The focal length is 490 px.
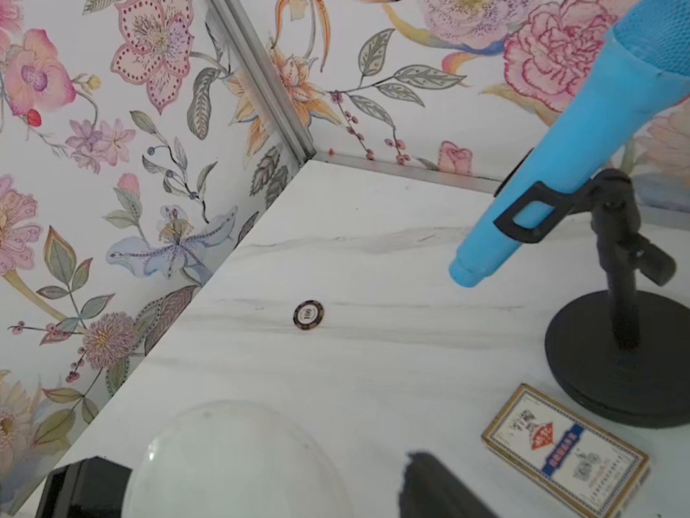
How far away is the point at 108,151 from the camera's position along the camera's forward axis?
63.1 centimetres

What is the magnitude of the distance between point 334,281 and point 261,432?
54.9cm

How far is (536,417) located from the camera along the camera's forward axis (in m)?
0.47

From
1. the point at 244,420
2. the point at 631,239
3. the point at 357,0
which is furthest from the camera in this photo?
the point at 357,0

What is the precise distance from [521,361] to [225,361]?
13.13 inches

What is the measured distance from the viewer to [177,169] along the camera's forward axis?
0.73 metres

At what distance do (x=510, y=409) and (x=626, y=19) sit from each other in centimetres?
30.0

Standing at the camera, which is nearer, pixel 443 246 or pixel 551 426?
pixel 551 426

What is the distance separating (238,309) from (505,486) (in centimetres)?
36.7

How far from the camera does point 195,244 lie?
2.603 feet

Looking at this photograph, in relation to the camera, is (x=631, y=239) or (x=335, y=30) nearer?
(x=631, y=239)

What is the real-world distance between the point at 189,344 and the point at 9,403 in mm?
275

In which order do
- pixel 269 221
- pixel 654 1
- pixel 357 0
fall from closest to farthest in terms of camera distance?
pixel 654 1 < pixel 357 0 < pixel 269 221

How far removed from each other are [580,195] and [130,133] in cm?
55.2

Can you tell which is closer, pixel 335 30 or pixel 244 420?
pixel 244 420

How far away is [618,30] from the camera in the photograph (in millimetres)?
294

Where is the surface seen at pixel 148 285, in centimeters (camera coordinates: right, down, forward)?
(-31.8, 4.2, 74.2)

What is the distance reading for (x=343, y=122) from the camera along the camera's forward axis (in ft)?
2.56

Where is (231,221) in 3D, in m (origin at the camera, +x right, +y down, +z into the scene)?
(-0.202, -0.061, 0.839)

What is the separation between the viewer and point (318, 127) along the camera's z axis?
836 millimetres

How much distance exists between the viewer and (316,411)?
55.5 centimetres

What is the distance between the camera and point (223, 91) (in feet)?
2.47

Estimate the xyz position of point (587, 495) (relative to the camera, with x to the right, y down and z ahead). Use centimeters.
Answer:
(16.2, 15.5, 42.9)
